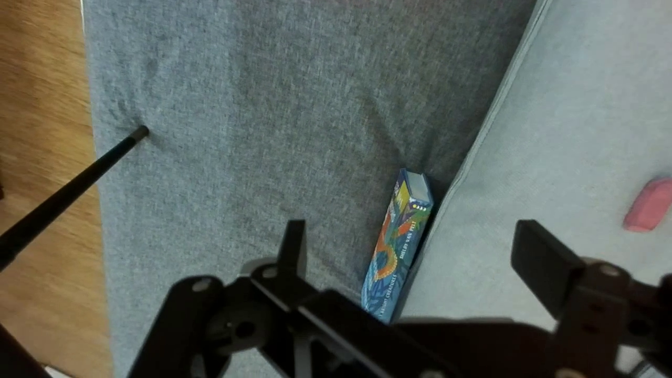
> Locate the book with one point. If something is missing from the image, reply "null".
(390, 257)
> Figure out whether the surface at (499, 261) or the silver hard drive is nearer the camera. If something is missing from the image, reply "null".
null
